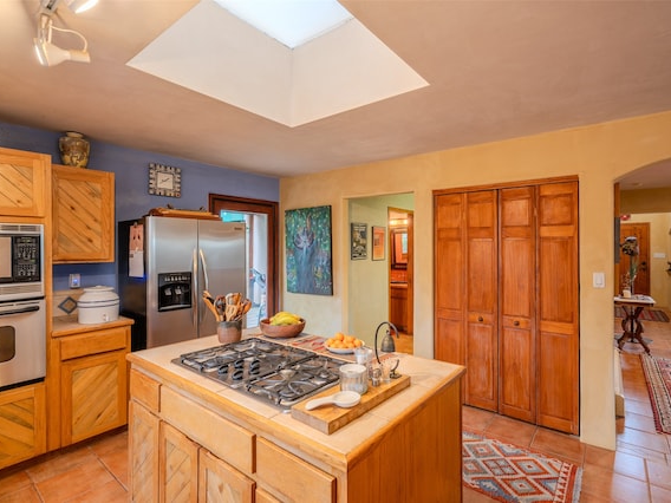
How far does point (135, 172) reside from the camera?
3.50m

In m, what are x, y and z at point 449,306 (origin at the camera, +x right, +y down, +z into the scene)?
(1.10, 0.53, 3.34)

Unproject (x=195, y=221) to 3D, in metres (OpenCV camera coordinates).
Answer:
(-1.27, -0.27, 3.27)

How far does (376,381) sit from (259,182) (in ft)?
12.1

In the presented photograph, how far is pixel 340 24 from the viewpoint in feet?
7.50

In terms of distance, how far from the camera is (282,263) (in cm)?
482

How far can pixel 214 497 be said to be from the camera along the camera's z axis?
1.45m

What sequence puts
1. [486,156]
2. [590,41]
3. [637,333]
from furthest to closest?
[637,333] → [486,156] → [590,41]

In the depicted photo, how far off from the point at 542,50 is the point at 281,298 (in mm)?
3955

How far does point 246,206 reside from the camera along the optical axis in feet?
14.9

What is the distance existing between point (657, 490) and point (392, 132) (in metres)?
2.98

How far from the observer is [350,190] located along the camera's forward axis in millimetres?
4113

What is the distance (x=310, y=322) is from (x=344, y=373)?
10.7 feet

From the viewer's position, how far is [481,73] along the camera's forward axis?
6.15ft

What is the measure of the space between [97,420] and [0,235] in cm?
150

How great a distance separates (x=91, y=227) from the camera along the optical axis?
2.96m

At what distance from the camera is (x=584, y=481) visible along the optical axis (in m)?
2.20

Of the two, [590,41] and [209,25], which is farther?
[209,25]

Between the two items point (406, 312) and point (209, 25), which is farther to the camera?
point (406, 312)

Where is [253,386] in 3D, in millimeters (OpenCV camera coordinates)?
(-333, 553, 1455)

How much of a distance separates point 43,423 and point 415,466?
8.71ft

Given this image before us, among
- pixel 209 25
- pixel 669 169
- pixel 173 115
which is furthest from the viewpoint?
pixel 669 169

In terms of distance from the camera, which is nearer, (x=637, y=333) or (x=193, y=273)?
(x=193, y=273)
